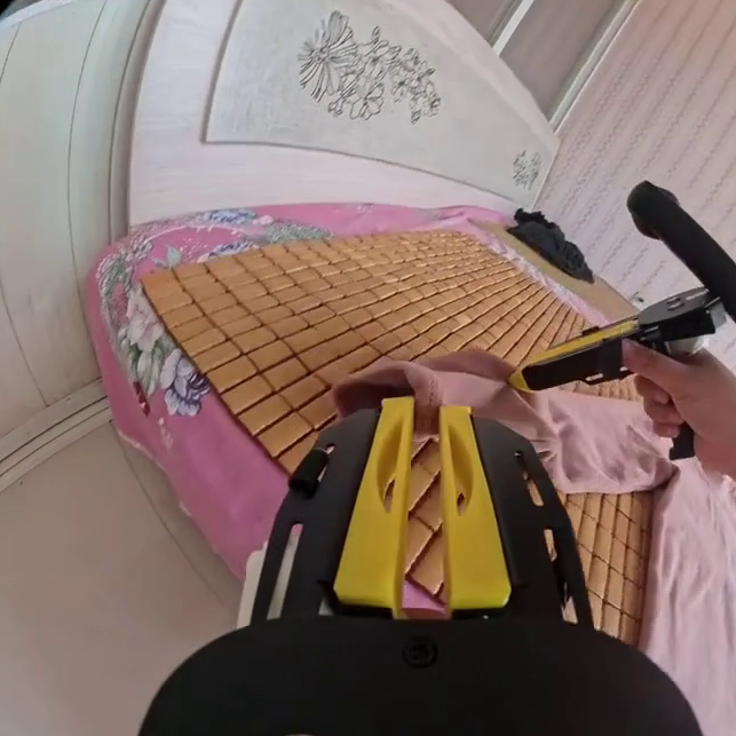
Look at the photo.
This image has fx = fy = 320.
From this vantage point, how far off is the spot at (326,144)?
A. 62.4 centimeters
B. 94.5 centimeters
A
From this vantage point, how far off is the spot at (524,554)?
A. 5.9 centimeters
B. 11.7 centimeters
A
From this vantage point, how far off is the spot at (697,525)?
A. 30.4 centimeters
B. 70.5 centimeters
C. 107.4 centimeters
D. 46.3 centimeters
A
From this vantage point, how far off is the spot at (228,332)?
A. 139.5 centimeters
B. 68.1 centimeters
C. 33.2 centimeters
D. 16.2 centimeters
C
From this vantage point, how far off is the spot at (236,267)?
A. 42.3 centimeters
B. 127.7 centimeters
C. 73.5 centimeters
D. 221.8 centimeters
A
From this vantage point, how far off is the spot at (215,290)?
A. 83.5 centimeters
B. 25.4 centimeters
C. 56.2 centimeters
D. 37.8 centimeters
D
